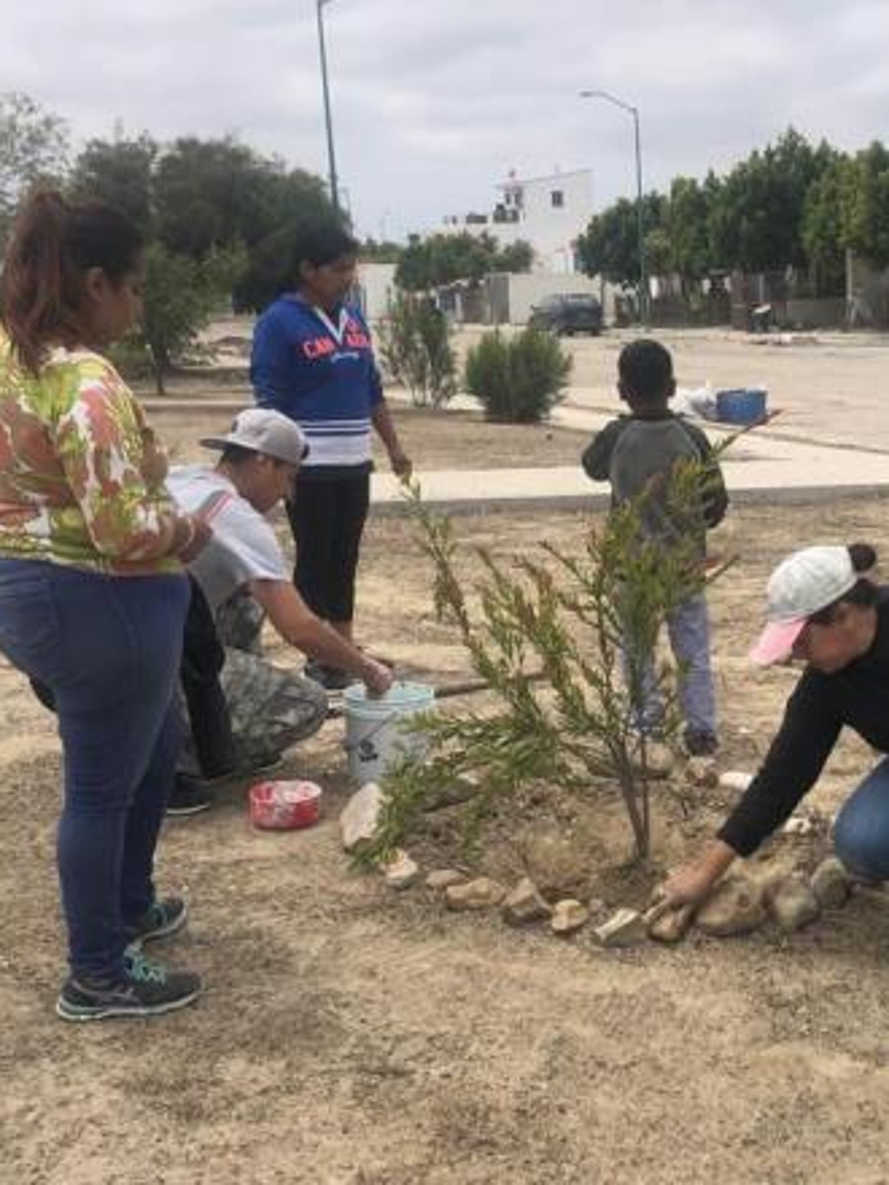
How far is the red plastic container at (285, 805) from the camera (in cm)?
455.5
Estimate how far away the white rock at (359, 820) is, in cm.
437.5
